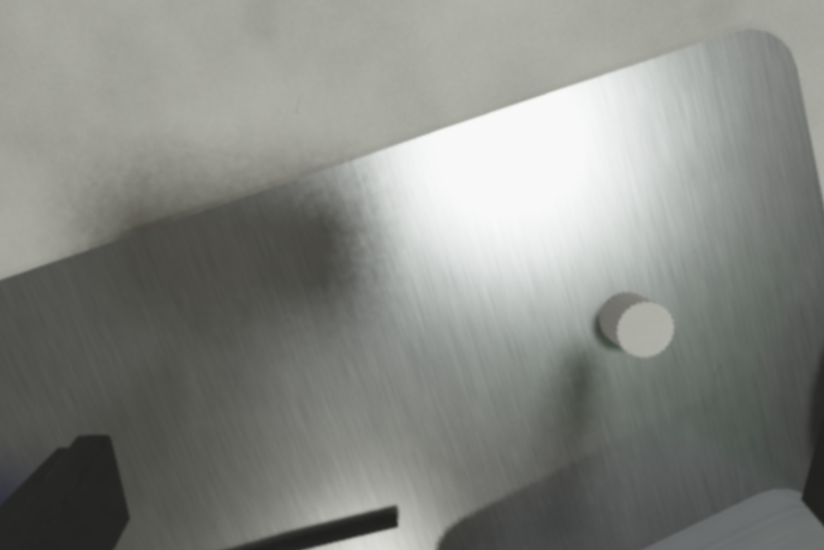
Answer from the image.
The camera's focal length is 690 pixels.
Input: Work out how far left or right the cap is from the claw.
A: left by 5.9 centimetres B: right by 5.9 centimetres
Output: B
Input: How far apart sideways are the gripper tips and pixel x=206, y=321, and in what direction?
A: left by 7.2 centimetres B: right by 7.2 centimetres
Output: A
Input: I need the distance from the fingertips to pixel x=72, y=182.
A: 10.8 centimetres B: 17.0 centimetres
Output: B
Input: Determine if pixel x=498, y=390 is positioned left of the end effector.
A: No B: Yes
Output: A
Input: How far is the cap from me, looking through this camera?
A: 20.0 centimetres B: 43.7 centimetres C: 95.8 centimetres D: 9.1 centimetres
Output: A
Input: Tell me the distance from the viewpoint to pixel x=206, y=321.
A: 2.2 centimetres B: 4.7 centimetres C: 10.2 centimetres D: 22.1 centimetres
Output: D
Input: find the forward offset of pixel x=498, y=390 from the fingertips along the gripper's pointing direction
A: 10.6 centimetres B: 22.0 centimetres C: 45.5 centimetres
Output: A
